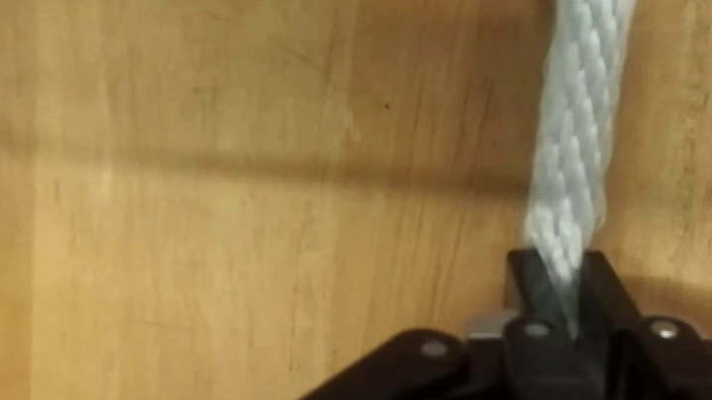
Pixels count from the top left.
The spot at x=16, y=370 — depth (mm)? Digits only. 198
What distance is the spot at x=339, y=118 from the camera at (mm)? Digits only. 177
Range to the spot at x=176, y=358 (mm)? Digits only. 191
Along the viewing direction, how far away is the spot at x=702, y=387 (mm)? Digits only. 97
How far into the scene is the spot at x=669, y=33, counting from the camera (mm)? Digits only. 162
